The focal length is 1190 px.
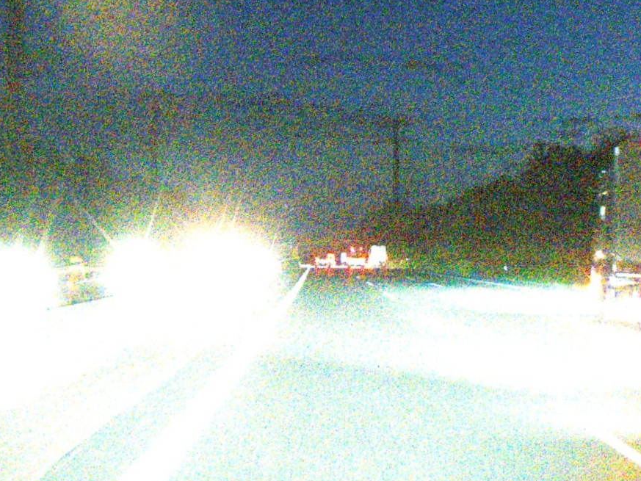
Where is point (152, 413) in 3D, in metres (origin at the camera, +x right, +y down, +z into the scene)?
(-1.58, 1.56, 11.21)

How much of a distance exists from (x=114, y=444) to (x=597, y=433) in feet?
13.5

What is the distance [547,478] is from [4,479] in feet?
12.1

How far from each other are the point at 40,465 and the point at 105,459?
49 cm

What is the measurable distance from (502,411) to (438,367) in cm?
455

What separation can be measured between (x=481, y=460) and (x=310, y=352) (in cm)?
981

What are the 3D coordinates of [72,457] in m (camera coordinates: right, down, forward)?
(-1.82, 1.52, 8.74)

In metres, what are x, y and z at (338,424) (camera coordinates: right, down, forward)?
(0.17, 1.57, 10.59)

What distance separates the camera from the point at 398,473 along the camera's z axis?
8208 mm

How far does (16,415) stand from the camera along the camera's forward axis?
36.5ft

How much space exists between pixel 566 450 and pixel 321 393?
4142 mm

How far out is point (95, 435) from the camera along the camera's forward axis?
9.86 m

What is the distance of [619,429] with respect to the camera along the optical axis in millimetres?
10363

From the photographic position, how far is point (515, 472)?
828cm

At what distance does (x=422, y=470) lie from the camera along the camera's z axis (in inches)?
332

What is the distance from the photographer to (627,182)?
84.6ft

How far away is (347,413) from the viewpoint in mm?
11313

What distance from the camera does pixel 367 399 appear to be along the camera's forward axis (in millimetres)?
12360
